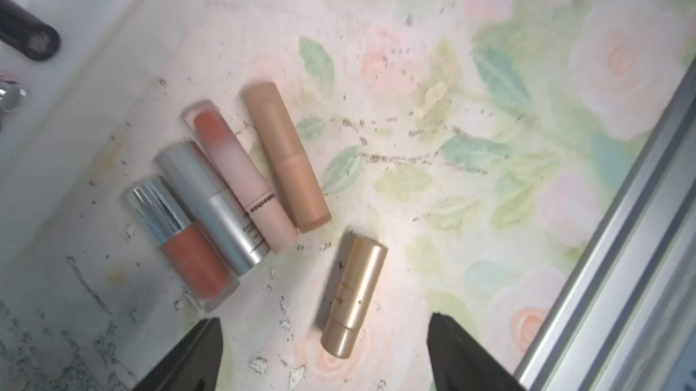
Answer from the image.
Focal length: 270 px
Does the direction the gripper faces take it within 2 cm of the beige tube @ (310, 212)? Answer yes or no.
yes

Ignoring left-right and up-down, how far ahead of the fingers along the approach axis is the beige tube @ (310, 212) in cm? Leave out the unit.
6

